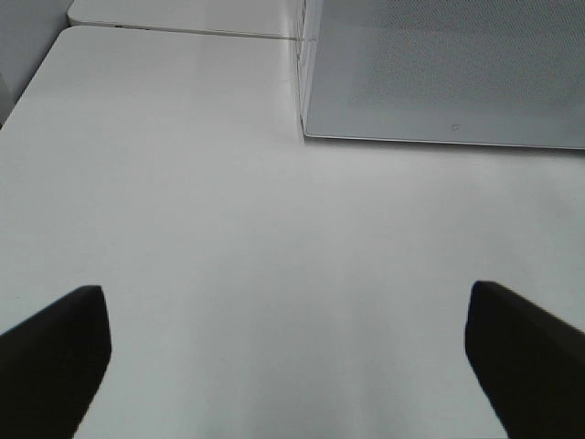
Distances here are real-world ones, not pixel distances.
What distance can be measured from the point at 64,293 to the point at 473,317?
36.2 centimetres

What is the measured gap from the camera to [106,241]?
0.42 metres

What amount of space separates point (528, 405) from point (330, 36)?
38.5 cm

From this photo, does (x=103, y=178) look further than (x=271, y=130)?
No

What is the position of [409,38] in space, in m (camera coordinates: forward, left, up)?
(0.429, -0.113, 0.152)

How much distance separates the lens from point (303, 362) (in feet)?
1.18

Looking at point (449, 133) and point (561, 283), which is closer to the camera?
point (561, 283)

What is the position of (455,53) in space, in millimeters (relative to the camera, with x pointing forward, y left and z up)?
(442, -160, 142)

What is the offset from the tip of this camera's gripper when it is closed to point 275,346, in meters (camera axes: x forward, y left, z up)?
(0.247, 0.012, -0.087)

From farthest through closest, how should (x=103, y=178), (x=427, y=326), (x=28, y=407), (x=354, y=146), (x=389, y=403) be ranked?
1. (x=354, y=146)
2. (x=103, y=178)
3. (x=427, y=326)
4. (x=389, y=403)
5. (x=28, y=407)

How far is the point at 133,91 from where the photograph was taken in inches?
22.74

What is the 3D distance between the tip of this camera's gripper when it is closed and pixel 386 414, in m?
0.26

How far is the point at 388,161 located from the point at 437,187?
0.06 m

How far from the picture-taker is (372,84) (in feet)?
1.53

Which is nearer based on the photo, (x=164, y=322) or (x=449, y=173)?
(x=164, y=322)

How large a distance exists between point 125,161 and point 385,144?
298 mm

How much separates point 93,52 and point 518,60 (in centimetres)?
53.2

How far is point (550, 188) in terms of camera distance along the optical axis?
20.06 inches

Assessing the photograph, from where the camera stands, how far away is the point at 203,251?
42.4cm

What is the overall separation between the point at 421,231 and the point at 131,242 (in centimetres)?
28.4

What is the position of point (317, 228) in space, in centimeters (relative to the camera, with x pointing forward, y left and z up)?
(45.1, -2.7, -2.9)

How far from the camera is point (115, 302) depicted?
383 millimetres

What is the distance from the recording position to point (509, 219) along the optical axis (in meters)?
0.47

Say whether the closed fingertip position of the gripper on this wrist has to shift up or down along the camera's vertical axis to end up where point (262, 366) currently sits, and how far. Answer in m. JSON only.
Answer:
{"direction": "down", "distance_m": 0.099}

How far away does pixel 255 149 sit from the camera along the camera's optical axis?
52.2 centimetres

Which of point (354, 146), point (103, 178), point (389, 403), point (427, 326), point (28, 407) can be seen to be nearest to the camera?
point (28, 407)

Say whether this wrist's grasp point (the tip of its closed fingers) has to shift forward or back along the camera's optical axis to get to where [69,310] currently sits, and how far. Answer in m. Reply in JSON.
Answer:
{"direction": "back", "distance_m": 0.020}
